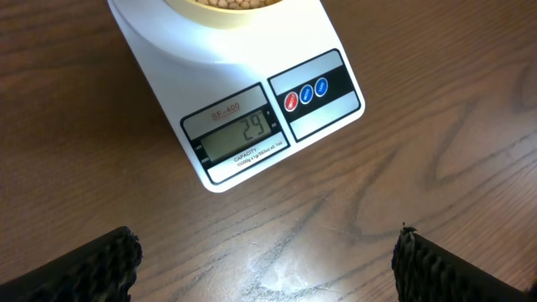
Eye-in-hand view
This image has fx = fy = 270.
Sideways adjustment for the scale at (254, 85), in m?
0.012 m to the left
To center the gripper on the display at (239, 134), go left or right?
left
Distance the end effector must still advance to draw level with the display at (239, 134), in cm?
12.0 cm
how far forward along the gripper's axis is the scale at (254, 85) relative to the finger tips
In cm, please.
13.8 cm
